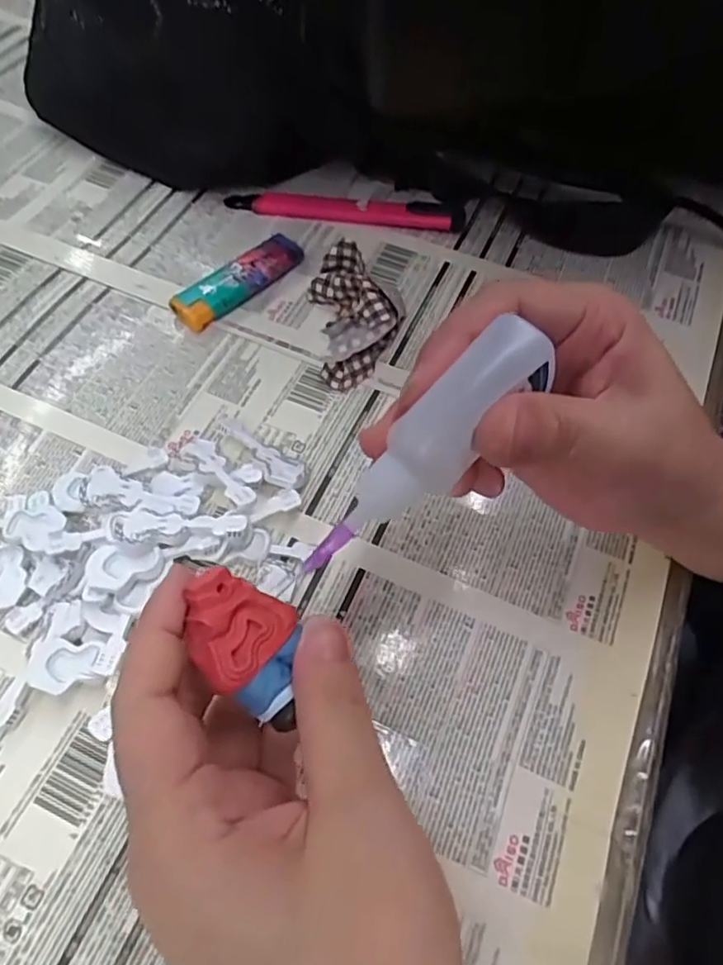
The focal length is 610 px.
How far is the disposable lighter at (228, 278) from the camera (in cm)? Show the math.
Endpoints: (178, 319), (296, 243)
Actual size ≈ 7.5 cm
Size in pixels = √((296 − 178)² + (319 − 243)²) = 140 px
Distance = focal length × actual size / size in pixels = 610 × 7.5 / 140 = 32.7 cm
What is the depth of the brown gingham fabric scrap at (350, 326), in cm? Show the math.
Endpoints: (344, 239), (344, 392)
Actual size ≈ 7.6 cm
Size in pixels = 392 − 239 = 153 px
Distance = focal length × actual size / size in pixels = 610 × 7.6 / 153 = 30.3 cm
